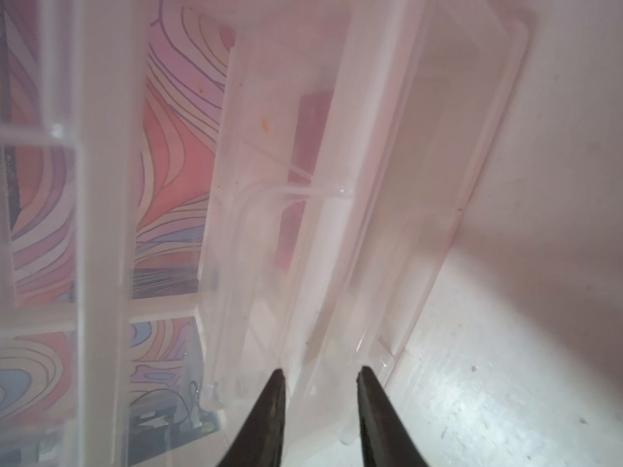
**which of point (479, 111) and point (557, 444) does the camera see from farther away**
Point (479, 111)

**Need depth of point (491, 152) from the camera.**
11.3 centimetres

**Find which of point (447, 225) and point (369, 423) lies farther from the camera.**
Point (447, 225)

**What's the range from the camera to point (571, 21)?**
9.2 centimetres

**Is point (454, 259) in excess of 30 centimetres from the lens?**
No

